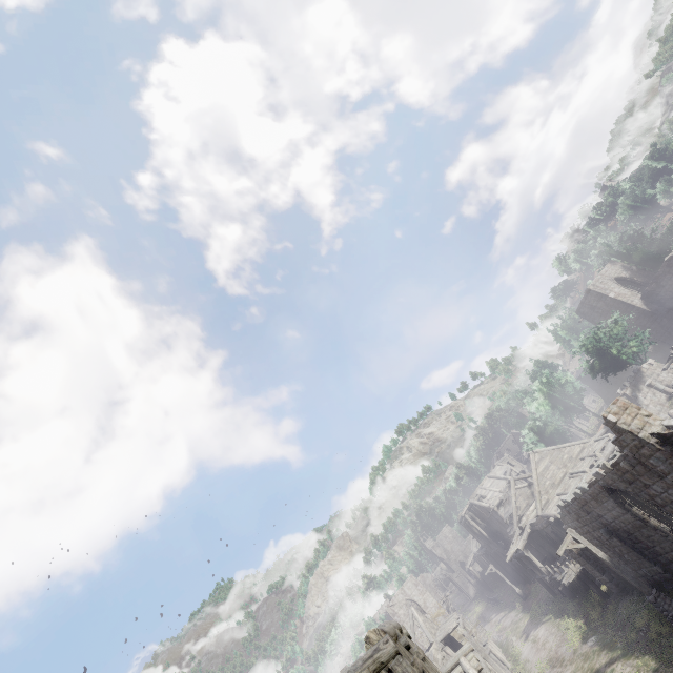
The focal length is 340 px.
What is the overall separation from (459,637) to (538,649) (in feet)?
77.4

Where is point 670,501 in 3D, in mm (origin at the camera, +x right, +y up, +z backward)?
(13697, -6751, -13805)

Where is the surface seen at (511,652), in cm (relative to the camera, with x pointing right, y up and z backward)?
(1733, -3128, -3331)

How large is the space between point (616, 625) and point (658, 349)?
2913 cm

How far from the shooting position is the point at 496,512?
43094mm

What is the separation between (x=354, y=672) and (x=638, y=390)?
32.9m

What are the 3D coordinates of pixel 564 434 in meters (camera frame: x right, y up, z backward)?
(26.81, -11.58, -39.62)

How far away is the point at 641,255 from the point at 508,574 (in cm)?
4576

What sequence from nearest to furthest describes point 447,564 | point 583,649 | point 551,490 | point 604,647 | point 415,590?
point 604,647 < point 583,649 < point 551,490 < point 415,590 < point 447,564

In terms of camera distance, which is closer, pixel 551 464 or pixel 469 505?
pixel 551 464

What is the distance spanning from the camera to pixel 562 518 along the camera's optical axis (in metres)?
21.2

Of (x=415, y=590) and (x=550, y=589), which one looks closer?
(x=550, y=589)

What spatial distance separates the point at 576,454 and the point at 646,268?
25.0 metres

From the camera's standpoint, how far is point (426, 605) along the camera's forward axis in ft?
156

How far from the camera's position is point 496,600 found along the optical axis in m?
51.3

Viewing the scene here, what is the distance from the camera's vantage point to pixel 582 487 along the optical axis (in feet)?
56.7

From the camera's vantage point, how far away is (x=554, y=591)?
30.0 meters

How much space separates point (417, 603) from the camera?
4778cm

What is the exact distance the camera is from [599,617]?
69.7 feet

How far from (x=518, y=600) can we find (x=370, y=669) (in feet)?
165

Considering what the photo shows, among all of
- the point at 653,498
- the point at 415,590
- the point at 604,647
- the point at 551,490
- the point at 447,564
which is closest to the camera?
the point at 653,498

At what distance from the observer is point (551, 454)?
99.6 feet

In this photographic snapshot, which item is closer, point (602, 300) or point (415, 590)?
point (602, 300)
